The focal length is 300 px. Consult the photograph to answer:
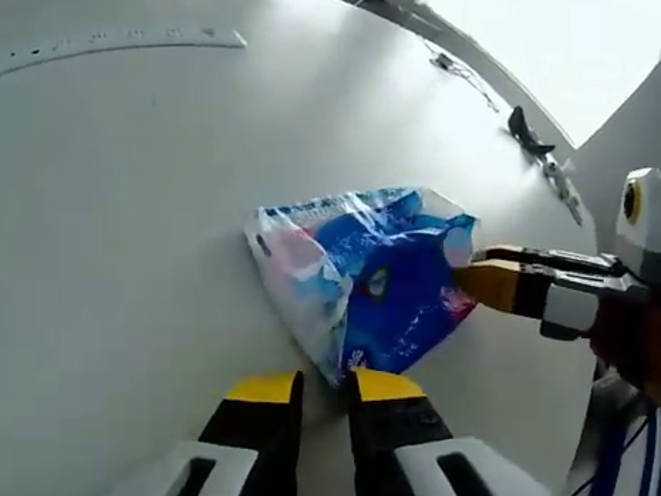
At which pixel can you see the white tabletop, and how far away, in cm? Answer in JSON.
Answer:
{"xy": [86, 263], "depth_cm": 10.2}

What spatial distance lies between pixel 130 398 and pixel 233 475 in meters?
0.068

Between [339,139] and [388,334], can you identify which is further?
[339,139]

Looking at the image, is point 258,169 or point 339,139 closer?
point 258,169

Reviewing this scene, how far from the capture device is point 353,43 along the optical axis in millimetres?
444

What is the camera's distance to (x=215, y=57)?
0.231 metres

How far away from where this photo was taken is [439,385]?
0.158m

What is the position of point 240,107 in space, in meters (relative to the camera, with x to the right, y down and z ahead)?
(-0.067, -0.107, 0.205)

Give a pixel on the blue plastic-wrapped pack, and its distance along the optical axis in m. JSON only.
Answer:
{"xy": [380, 280], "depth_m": 0.149}

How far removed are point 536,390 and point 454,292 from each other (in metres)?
0.150

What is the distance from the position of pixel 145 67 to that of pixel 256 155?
0.139 meters

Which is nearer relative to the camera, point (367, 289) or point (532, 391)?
point (367, 289)

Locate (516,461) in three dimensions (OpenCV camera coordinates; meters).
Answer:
(0.145, 0.161, 0.152)

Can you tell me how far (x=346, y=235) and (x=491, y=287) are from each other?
0.089 m

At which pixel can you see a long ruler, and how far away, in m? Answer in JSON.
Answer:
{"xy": [113, 43], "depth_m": 0.180}

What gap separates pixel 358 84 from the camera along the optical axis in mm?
331

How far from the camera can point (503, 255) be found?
193mm

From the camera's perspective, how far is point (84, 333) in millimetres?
89

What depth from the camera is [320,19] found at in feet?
1.536

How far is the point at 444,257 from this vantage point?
0.554ft
